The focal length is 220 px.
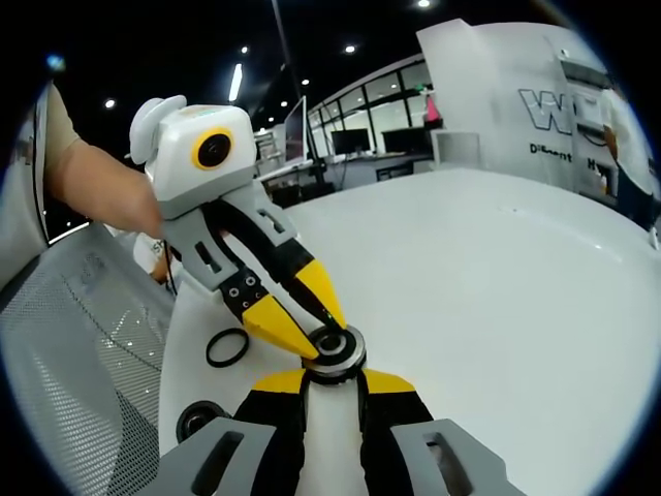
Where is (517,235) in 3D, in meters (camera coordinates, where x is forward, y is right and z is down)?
(0.240, 0.278, -0.042)

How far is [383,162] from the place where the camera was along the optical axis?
1.859m

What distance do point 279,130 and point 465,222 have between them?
5.049 m

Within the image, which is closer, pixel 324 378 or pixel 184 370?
pixel 324 378

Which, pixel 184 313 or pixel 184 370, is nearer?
pixel 184 370

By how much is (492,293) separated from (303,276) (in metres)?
0.167

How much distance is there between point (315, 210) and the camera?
0.519 meters

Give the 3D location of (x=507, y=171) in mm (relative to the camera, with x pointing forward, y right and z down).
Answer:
(1502, 1721, -906)

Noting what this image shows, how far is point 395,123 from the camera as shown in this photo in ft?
9.951

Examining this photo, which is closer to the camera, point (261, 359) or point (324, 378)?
point (324, 378)

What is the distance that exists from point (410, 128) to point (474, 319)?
3086 millimetres

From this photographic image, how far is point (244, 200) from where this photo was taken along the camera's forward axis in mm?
143

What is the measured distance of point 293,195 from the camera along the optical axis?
3.058m

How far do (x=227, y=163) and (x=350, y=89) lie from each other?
4.341 meters

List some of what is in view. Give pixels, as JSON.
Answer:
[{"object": "white panel", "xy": [558, 115]}]

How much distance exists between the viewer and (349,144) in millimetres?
2316

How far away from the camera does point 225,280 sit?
11.7cm

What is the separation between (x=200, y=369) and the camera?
0.479 ft
